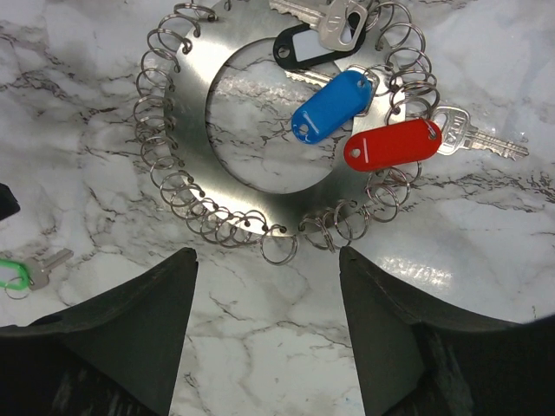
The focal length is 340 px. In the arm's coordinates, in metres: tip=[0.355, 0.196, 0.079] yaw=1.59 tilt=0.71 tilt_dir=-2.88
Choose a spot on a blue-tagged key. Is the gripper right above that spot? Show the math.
Blue-tagged key: pixel (332, 107)
Where the gripper would land: (291, 223)
Error right in the picture: about 0.024 m
Error up in the picture: about 0.068 m
Picture right, in the arm's axes = (cos(yaw), sin(yaw)) = (cos(1.59), sin(1.59)) = (-0.019, 1.000)
Picture up, in the arm's axes = (-sin(yaw), cos(yaw)) = (-1.000, -0.019)
Move = error right * picture right + error up * picture up = 0.024 * (-0.019, 1.000) + 0.068 * (-1.000, -0.019) = (-0.068, 0.023) m
Goal = tip + move = (0.355, 0.196) + (-0.068, 0.023) = (0.287, 0.219) m
Length of the move = sqrt((-0.068)^2 + 0.023^2) = 0.072 m
Lined up (within 0.02 m)? 0.072 >= 0.02, so no
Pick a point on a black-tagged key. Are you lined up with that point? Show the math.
Black-tagged key: pixel (299, 43)
Where the gripper would land: (291, 223)
Error right in the picture: about 0.007 m
Error up in the picture: about 0.101 m
Picture right, in the arm's axes = (cos(yaw), sin(yaw)) = (cos(1.59), sin(1.59)) = (-0.019, 1.000)
Picture up, in the arm's axes = (-sin(yaw), cos(yaw)) = (-1.000, -0.019)
Move = error right * picture right + error up * picture up = 0.007 * (-0.019, 1.000) + 0.101 * (-1.000, -0.019) = (-0.101, 0.005) m
Goal = tip + move = (0.355, 0.196) + (-0.101, 0.005) = (0.254, 0.201) m
Length of the move = sqrt((-0.101)^2 + 0.005^2) = 0.101 m
Lined up (within 0.02 m)? 0.101 >= 0.02, so no
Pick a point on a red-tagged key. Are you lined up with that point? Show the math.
Red-tagged key: pixel (393, 144)
Where the gripper would land: (291, 223)
Error right in the picture: about 0.056 m
Error up in the picture: about 0.047 m
Picture right, in the arm's axes = (cos(yaw), sin(yaw)) = (cos(1.59), sin(1.59)) = (-0.019, 1.000)
Picture up, in the arm's axes = (-sin(yaw), cos(yaw)) = (-1.000, -0.019)
Move = error right * picture right + error up * picture up = 0.056 * (-0.019, 1.000) + 0.047 * (-1.000, -0.019) = (-0.048, 0.055) m
Goal = tip + move = (0.355, 0.196) + (-0.048, 0.055) = (0.307, 0.251) m
Length of the move = sqrt((-0.048)^2 + 0.055^2) = 0.073 m
Lined up (within 0.02 m)? 0.073 >= 0.02, so no
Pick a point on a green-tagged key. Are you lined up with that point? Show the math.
Green-tagged key: pixel (26, 273)
Where the gripper would land: (291, 223)
Error right in the picture: about -0.209 m
Error up in the picture: about -0.047 m
Picture right, in the arm's axes = (cos(yaw), sin(yaw)) = (cos(1.59), sin(1.59)) = (-0.019, 1.000)
Picture up, in the arm's axes = (-sin(yaw), cos(yaw)) = (-1.000, -0.019)
Move = error right * picture right + error up * picture up = -0.209 * (-0.019, 1.000) + (-0.047) * (-1.000, -0.019) = (0.051, -0.208) m
Goal = tip + move = (0.355, 0.196) + (0.051, -0.208) = (0.406, -0.012) m
Length of the move = sqrt(0.051^2 + (-0.208)^2) = 0.214 m
Lined up (within 0.02 m)? 0.214 >= 0.02, so no
